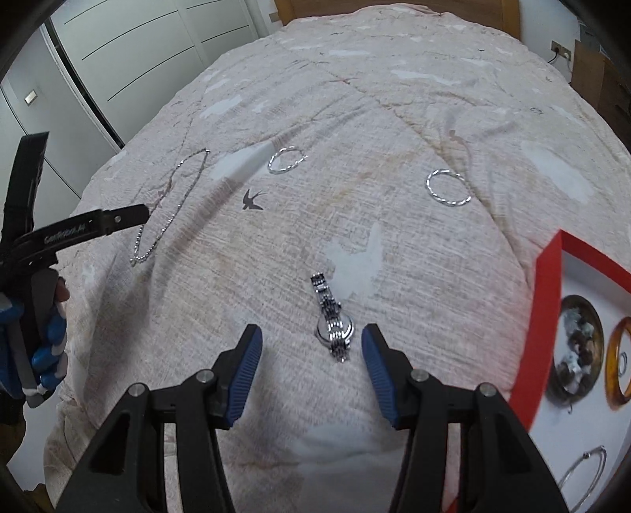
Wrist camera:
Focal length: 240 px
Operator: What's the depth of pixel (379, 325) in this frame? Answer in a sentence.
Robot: The depth of pixel (379, 325) is 131 millimeters.
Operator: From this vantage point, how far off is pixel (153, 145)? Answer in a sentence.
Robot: Pixel (153, 145) is at a depth of 373 millimeters.
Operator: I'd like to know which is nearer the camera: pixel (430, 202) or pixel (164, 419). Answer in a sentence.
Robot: Measured from the camera, the closer of pixel (430, 202) and pixel (164, 419) is pixel (164, 419).
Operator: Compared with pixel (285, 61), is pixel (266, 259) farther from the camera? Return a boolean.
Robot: False
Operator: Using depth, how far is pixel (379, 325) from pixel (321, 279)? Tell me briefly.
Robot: Straight-line distance, pixel (379, 325) to pixel (321, 279): 46 millimeters.
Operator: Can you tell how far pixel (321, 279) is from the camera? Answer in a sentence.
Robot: Pixel (321, 279) lies at roughly 152 millimeters from the camera.
